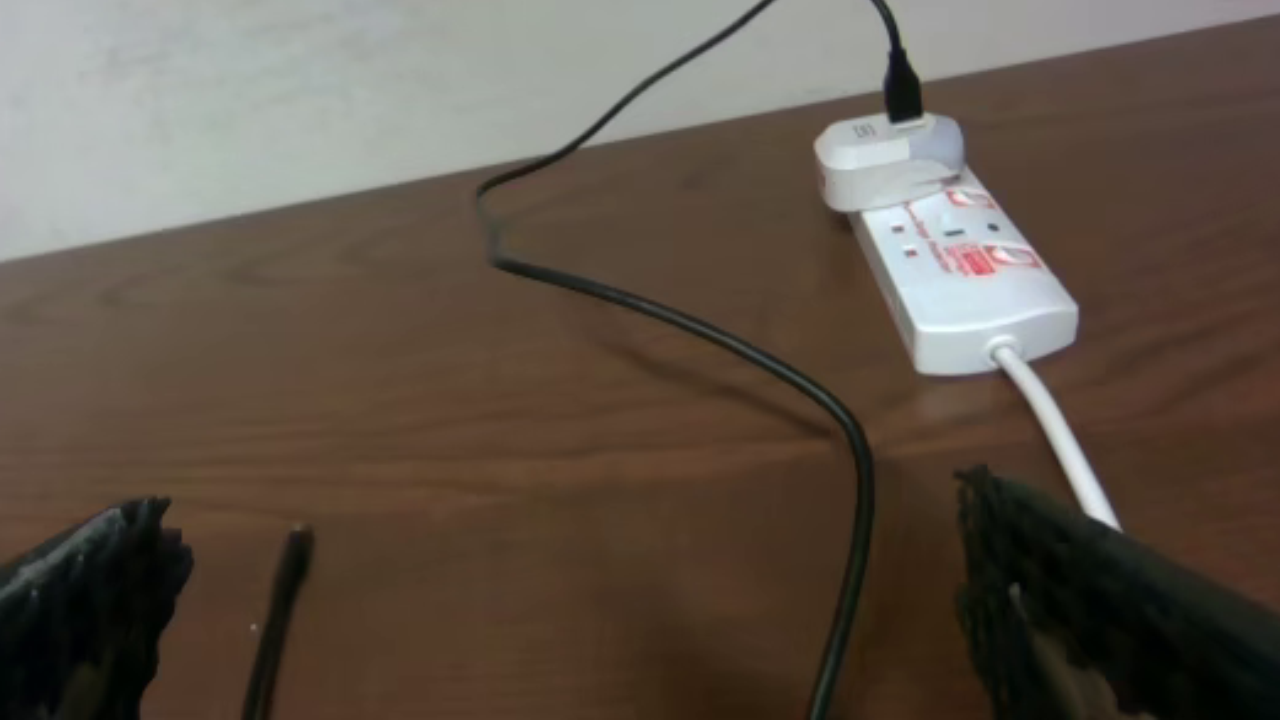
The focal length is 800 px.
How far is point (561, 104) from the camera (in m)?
0.607
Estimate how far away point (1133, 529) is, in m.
0.252
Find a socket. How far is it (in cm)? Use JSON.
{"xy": [979, 298], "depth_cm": 32.8}
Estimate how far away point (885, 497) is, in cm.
28.6
